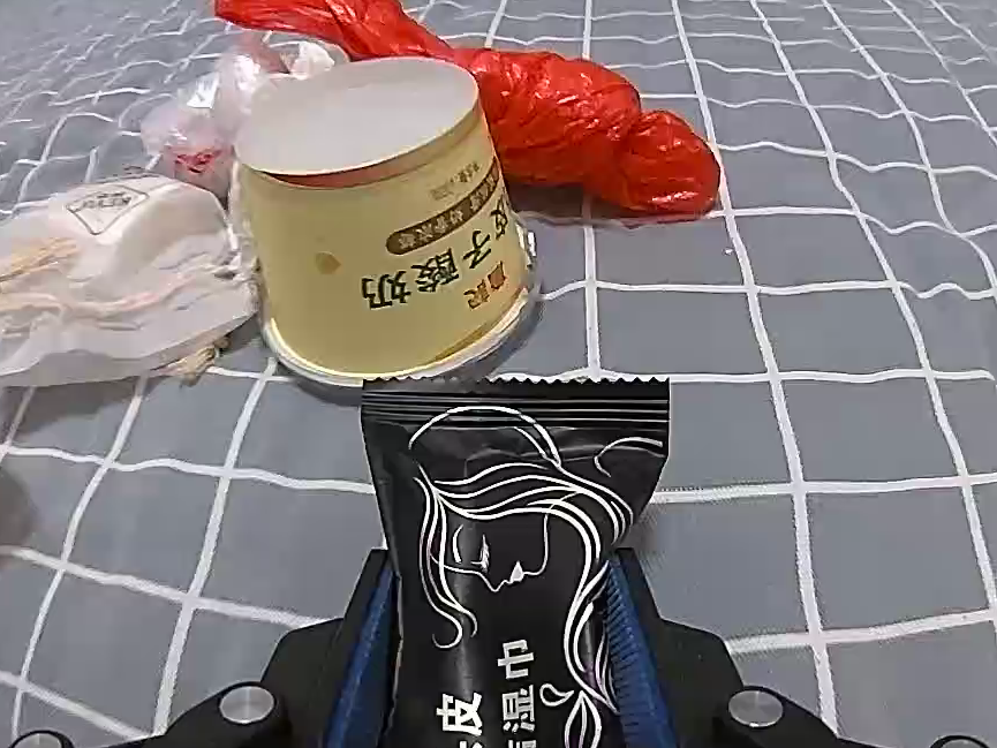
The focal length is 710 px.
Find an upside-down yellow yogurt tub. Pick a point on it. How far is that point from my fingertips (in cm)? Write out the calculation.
Where the fingertips would meet: at (513, 595), depth ≈ 12.9 cm
Upside-down yellow yogurt tub: at (389, 236), depth ≈ 16.4 cm
Ahead = object depth - fingertip depth = 16.4 - 12.9 = 3.5 cm
Right of the fingertips ≈ -2.9 cm
Down from the fingertips ≈ -7.5 cm
Total distance = √(ahead² + right² + down²) = √(3.5² + (-2.9)² + (-7.5)²) = 8.8 cm
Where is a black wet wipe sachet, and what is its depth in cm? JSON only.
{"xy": [515, 686], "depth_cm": 10.3}
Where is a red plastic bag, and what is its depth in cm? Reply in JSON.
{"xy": [550, 110], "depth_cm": 21.0}
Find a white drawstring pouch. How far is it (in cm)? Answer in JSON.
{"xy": [100, 294], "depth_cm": 20.1}
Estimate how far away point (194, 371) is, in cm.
20.8
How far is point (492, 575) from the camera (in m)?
0.12
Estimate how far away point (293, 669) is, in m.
0.09
